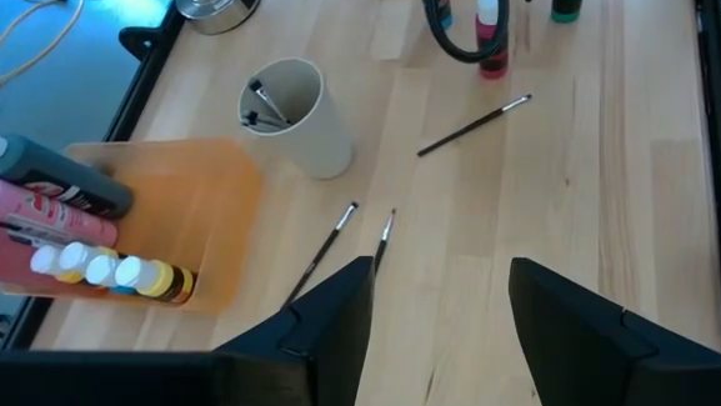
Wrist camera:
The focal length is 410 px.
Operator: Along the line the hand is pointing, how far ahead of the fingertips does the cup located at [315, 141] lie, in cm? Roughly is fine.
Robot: 29 cm.
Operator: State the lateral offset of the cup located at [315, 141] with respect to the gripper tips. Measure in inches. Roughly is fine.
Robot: Left 4 in.
